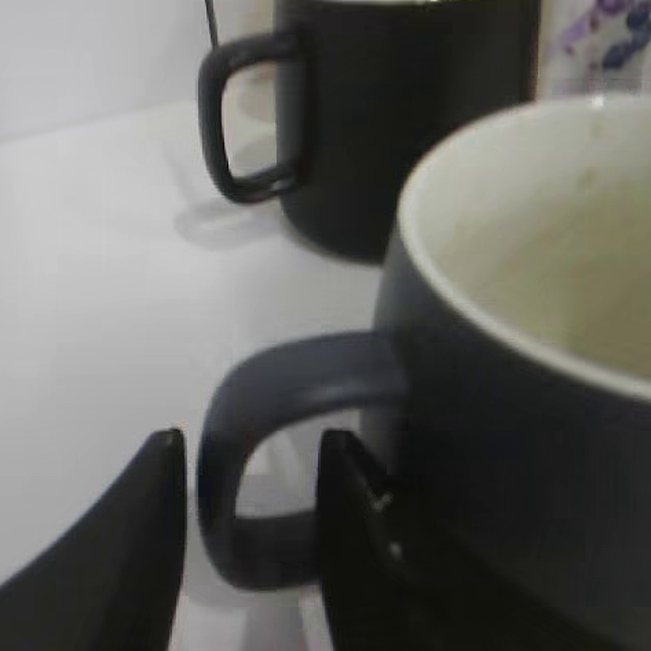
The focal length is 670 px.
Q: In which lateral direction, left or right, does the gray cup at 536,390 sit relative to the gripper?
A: right
